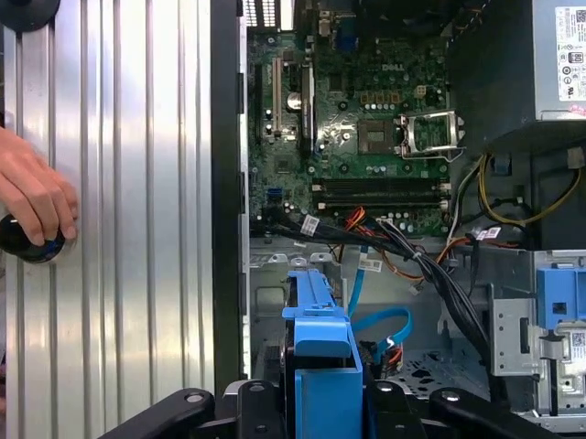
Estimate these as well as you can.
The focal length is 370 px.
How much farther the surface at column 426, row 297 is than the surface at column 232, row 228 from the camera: 17.6 centimetres.
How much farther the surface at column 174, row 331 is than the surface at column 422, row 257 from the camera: 7.4 centimetres.
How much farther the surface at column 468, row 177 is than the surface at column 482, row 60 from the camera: 5.7 centimetres.
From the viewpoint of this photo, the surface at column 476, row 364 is 37.9 centimetres away.
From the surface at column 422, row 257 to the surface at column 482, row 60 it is 21.1 centimetres.
